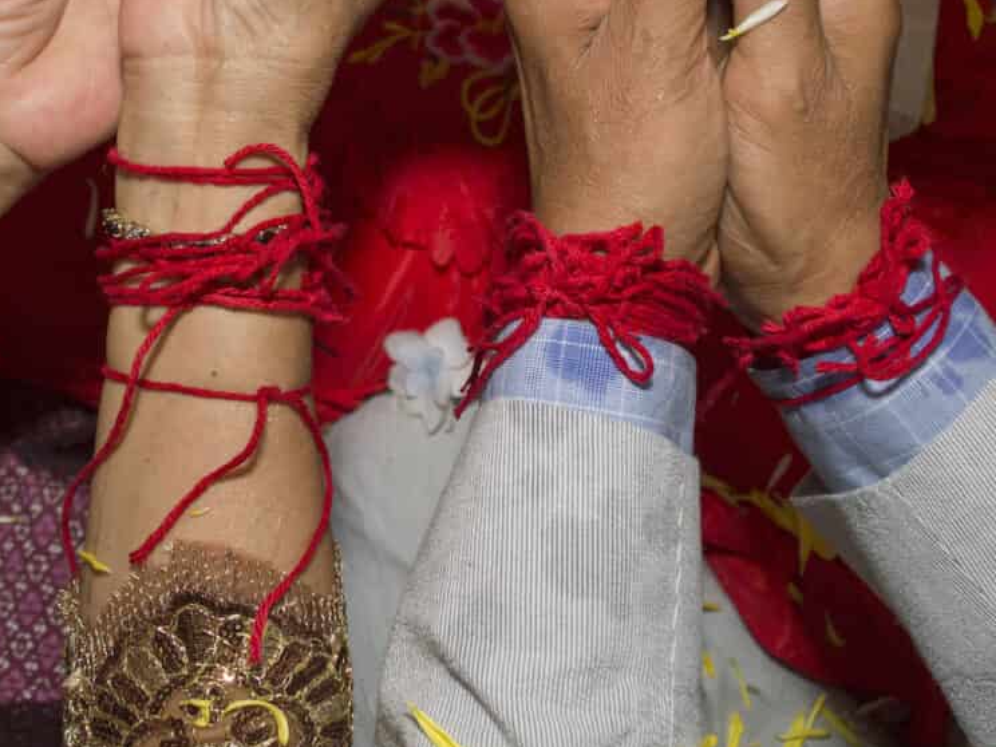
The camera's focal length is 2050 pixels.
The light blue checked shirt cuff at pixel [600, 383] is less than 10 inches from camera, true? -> nope
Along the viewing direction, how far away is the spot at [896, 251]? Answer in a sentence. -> Its depth is about 24.7 inches.
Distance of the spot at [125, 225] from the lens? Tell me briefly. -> Estimated at 25.4 inches.
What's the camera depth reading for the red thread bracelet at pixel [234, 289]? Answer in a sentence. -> I'd estimate 25.1 inches.
